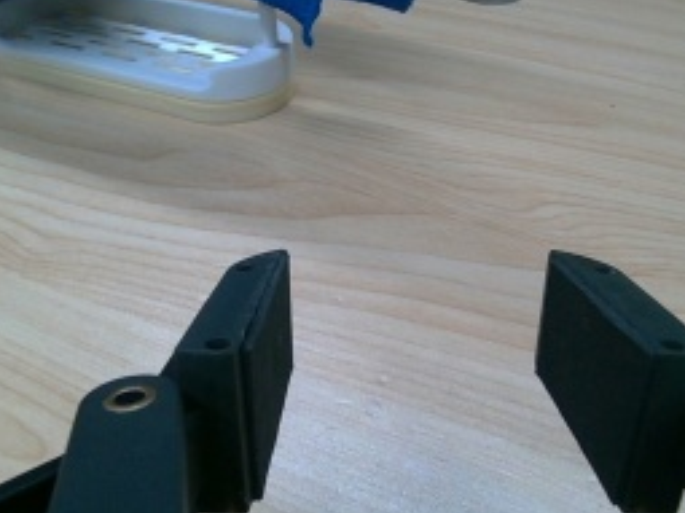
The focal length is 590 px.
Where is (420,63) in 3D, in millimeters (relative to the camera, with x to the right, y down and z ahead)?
(42, -104, 316)

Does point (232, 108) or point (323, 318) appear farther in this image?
point (232, 108)

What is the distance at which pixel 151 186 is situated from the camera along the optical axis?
0.770 ft

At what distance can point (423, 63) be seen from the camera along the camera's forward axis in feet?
1.038

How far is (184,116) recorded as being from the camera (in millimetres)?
270

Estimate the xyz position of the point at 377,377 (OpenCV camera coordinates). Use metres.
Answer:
(0.010, 0.035, 0.169)

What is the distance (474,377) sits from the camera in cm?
16.8

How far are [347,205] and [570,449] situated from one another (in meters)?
0.119

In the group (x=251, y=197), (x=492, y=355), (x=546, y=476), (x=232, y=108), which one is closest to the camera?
(x=546, y=476)

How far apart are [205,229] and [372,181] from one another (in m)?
0.069

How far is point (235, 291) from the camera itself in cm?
9.0

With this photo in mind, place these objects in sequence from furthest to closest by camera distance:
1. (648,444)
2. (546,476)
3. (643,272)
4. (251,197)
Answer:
1. (251,197)
2. (643,272)
3. (546,476)
4. (648,444)

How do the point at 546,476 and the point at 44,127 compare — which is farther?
the point at 44,127

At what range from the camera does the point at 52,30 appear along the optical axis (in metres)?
0.314

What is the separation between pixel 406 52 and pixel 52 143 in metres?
0.186

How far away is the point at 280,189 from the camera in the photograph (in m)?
0.234

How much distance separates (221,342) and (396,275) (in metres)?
0.127

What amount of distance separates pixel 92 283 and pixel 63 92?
138 mm

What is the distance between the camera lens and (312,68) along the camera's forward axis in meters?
0.310

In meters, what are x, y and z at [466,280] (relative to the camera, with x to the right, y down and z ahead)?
(0.042, 0.008, 0.197)

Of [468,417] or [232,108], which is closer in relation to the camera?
[468,417]

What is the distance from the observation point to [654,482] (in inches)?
2.91

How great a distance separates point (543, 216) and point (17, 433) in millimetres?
187
